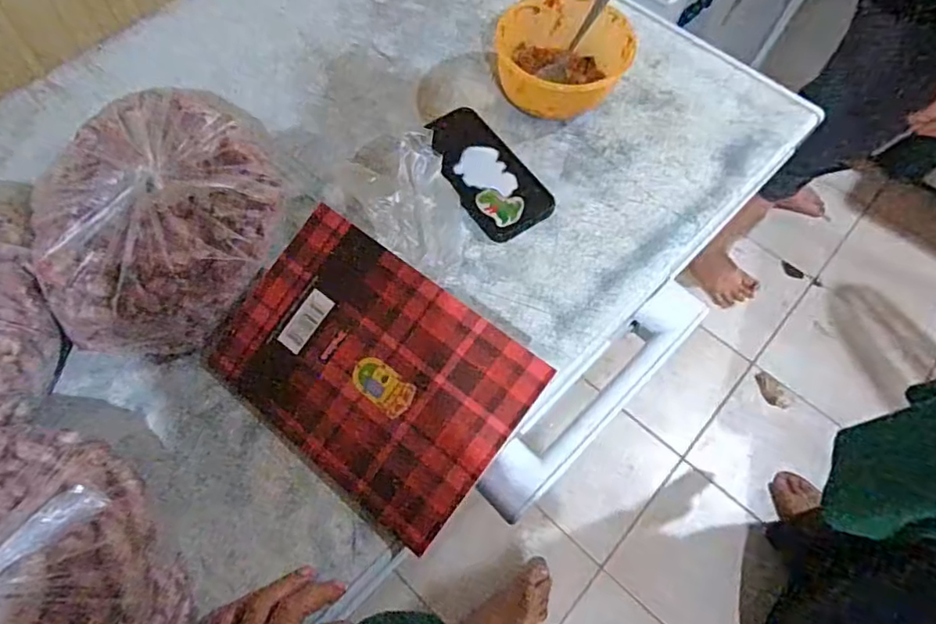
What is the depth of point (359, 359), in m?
0.48
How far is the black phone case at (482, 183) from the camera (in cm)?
59.5
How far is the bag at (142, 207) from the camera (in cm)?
53.0
